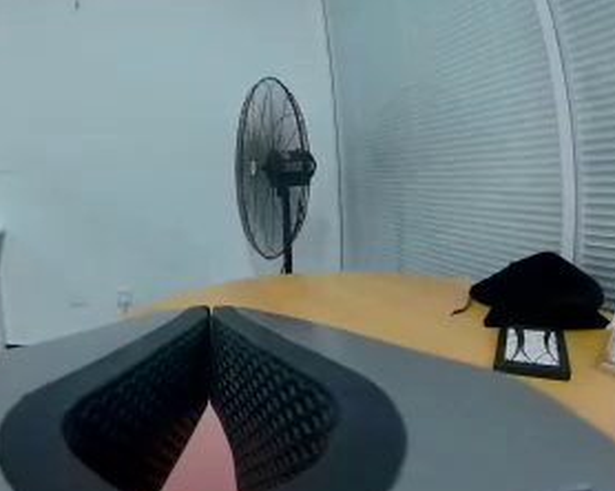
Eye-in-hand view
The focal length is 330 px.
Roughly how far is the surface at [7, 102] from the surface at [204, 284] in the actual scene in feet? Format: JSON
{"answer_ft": 4.5}
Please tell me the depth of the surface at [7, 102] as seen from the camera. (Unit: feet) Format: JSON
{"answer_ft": 3.6}
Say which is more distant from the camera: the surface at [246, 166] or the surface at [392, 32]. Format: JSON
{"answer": "surface at [246, 166]"}
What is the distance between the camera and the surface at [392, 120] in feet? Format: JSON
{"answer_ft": 3.9}
